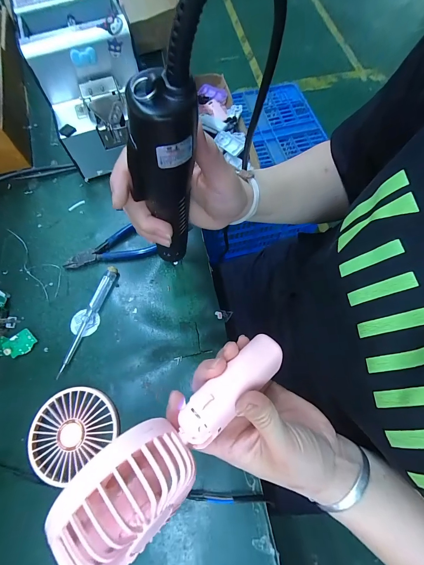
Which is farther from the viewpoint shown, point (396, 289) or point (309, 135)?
point (309, 135)

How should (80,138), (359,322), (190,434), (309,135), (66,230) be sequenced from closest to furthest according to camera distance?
1. (190,434)
2. (359,322)
3. (80,138)
4. (66,230)
5. (309,135)

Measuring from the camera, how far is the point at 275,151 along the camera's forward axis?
0.895m

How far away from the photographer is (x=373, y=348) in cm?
22.0

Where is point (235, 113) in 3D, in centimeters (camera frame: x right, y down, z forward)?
(7.2, -52.7, 84.6)

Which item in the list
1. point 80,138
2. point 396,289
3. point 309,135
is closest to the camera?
point 396,289

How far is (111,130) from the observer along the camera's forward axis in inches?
13.62

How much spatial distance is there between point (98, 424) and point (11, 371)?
0.394ft

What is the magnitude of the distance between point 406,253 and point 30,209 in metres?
0.447

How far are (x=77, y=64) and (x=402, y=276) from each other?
403 millimetres

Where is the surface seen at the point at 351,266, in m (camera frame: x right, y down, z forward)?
(0.117, -0.014, 0.235)

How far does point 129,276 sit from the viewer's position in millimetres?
355

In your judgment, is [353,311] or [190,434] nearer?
[190,434]

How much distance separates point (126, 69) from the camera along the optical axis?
1.099ft

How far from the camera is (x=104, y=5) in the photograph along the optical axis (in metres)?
0.333

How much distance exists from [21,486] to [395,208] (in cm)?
41.8

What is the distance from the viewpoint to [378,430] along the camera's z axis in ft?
0.701

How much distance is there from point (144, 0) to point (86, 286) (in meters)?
0.719

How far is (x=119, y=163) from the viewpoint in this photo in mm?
193

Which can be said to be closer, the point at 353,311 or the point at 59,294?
the point at 353,311

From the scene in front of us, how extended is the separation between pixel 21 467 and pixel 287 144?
1001mm

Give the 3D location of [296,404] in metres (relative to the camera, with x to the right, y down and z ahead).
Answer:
(0.074, 0.107, 0.248)

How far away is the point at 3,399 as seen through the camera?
296 millimetres
